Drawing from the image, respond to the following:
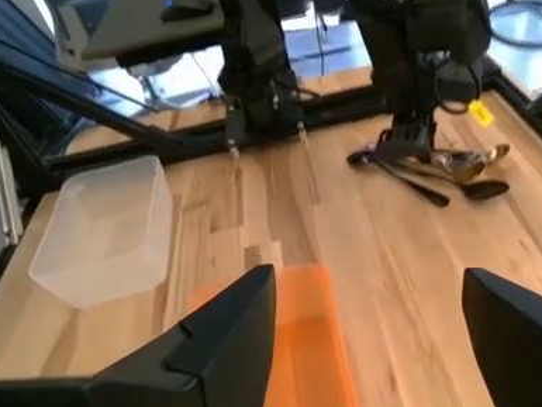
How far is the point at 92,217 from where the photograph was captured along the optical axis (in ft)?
2.131

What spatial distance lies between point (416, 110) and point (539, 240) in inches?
7.66

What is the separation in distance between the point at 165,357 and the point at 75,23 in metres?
2.398

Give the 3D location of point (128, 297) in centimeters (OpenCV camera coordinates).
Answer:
(-15.7, 10.6, 54.1)

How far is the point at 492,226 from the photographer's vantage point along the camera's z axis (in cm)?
47.6

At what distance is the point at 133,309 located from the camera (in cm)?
52.6

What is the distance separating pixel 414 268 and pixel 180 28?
2.647 ft

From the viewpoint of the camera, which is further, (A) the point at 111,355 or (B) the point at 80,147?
(B) the point at 80,147

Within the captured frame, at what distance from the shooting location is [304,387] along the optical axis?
396 millimetres

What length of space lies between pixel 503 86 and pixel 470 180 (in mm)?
221

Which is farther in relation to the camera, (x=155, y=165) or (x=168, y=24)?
(x=168, y=24)

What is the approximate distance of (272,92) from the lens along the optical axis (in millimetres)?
689

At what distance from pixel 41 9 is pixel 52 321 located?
3.050 meters

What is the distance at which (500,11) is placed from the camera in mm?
2848

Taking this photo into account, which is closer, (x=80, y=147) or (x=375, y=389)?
(x=375, y=389)

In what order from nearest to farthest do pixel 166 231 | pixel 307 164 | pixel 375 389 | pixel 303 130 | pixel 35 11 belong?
pixel 375 389
pixel 166 231
pixel 307 164
pixel 303 130
pixel 35 11

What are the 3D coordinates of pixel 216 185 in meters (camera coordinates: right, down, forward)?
(-0.075, -0.026, 0.666)

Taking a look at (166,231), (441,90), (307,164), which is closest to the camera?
(441,90)

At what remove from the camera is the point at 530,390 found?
0.072m

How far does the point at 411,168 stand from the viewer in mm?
580

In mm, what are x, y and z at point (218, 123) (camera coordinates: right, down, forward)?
(-82, -131, 766)

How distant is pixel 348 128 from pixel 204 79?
223.3 cm

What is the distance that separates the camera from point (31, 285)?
601 mm
